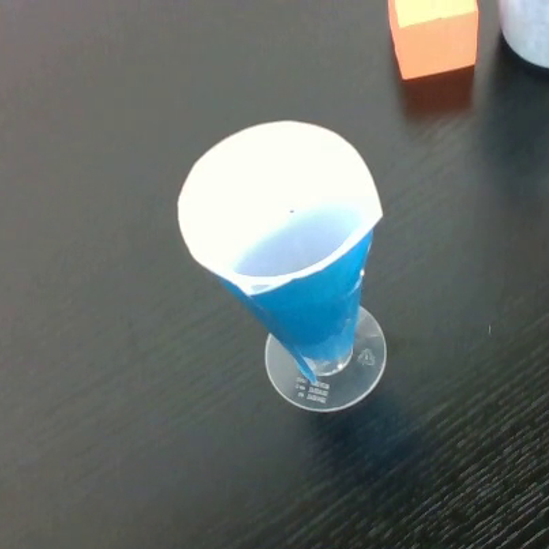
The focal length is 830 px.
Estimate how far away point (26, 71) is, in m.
0.450
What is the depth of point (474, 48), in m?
0.399
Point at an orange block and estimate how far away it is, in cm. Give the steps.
Pixel: (435, 33)
Endpoints: (393, 39), (477, 39)
Apparent size = 477 - 393 = 84 px
True size ~ 4.0 cm
Depth = focal length * true size / apparent size = 830 * 4.0 / 84 = 39.5 cm
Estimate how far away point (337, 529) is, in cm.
32.7
